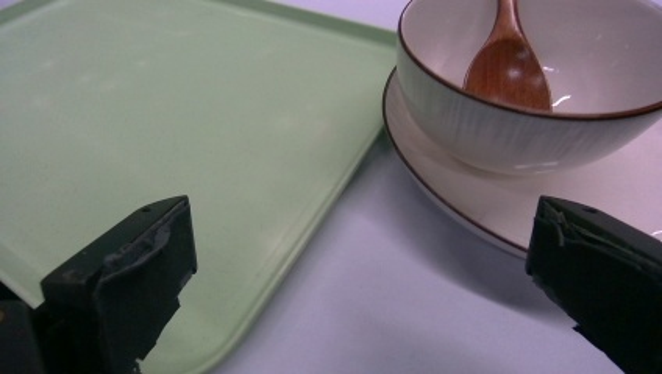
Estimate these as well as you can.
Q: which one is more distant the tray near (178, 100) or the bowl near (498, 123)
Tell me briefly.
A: The tray is more distant.
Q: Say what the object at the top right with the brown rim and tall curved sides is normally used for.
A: It is normally used for holding and serving food such as soup or rice.
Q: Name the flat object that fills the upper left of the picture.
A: A light green tray.
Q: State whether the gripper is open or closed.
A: The gripper is open, with its two fingers wide apart.
